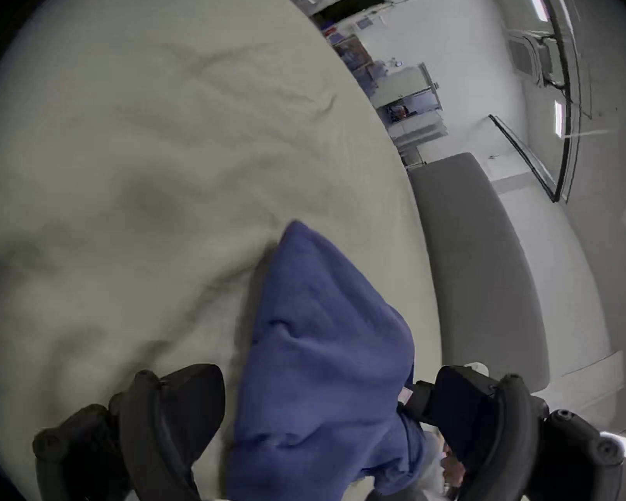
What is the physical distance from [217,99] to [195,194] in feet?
0.335

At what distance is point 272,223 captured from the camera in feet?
0.598

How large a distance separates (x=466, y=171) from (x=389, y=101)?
21.413ft

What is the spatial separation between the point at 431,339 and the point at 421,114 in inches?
299.73

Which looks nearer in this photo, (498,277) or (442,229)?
(498,277)

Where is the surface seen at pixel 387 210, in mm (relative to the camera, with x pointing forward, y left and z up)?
(532, -188, 104)

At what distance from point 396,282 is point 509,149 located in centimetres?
998.0

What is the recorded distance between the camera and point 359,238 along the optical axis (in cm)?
31.9

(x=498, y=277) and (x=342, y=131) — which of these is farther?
(x=498, y=277)

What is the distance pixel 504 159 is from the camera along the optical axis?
18.973 ft

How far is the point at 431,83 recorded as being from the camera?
491.9 cm

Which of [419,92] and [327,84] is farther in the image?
[419,92]

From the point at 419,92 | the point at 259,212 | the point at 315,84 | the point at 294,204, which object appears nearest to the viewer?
the point at 259,212

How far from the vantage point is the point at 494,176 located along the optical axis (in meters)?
5.841

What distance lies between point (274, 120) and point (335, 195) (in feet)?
0.416

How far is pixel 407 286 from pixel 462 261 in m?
0.629

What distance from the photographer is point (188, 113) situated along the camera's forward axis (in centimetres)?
13.2

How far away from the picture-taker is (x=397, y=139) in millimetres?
5949

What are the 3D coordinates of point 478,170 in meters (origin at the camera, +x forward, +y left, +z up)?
(1.061, -1.017, 0.525)

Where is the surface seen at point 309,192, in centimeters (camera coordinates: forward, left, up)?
(23.9, 0.4, 6.4)

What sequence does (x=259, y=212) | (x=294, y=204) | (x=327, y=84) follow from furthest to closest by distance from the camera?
1. (x=327, y=84)
2. (x=294, y=204)
3. (x=259, y=212)

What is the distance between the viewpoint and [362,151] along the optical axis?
0.491m

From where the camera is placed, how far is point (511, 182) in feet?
18.177
